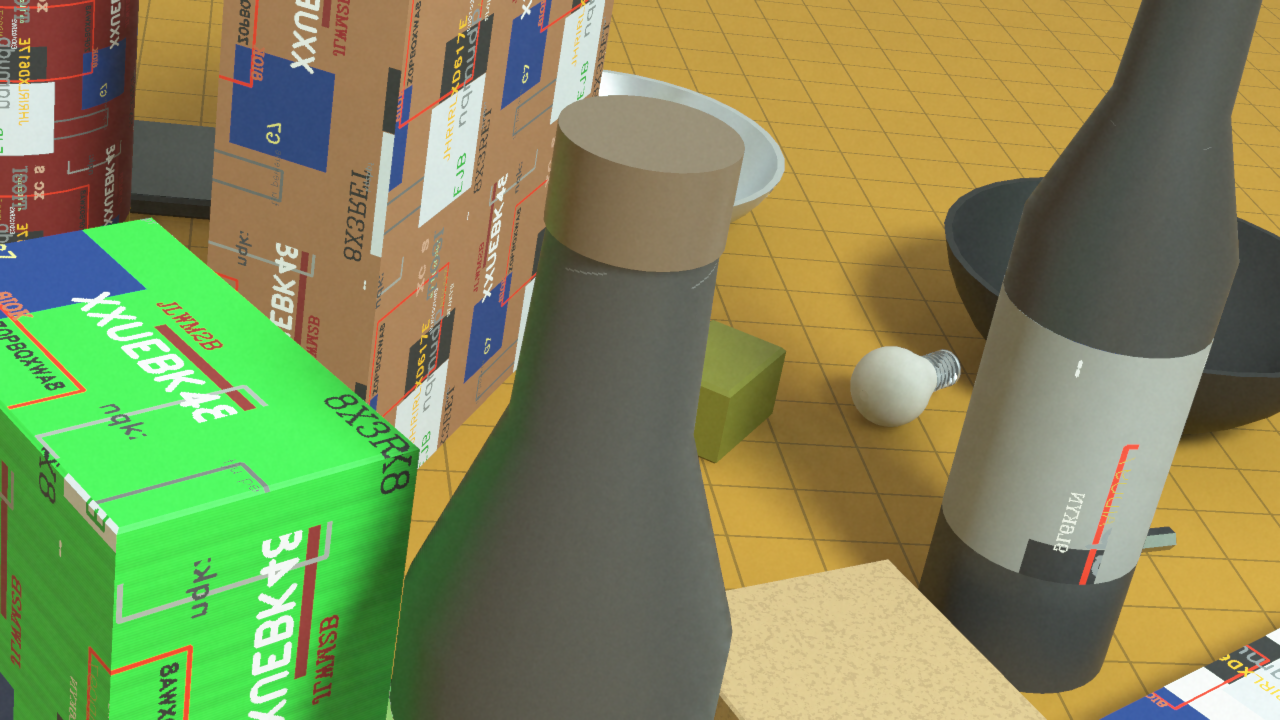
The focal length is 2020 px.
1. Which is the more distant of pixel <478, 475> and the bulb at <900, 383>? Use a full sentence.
When pixel <478, 475> and the bulb at <900, 383> are compared by camera distance, the farther is the bulb at <900, 383>.
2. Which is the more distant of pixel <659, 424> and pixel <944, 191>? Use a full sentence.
When pixel <659, 424> and pixel <944, 191> are compared by camera distance, the farther is pixel <944, 191>.
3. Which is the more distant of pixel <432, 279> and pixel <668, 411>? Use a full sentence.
When pixel <432, 279> and pixel <668, 411> are compared by camera distance, the farther is pixel <432, 279>.
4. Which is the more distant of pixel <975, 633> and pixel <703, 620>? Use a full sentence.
When pixel <975, 633> and pixel <703, 620> are compared by camera distance, the farther is pixel <975, 633>.
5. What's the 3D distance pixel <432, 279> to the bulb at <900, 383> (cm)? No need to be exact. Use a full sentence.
The distance separating pixel <432, 279> and the bulb at <900, 383> is roughly 18 cm.
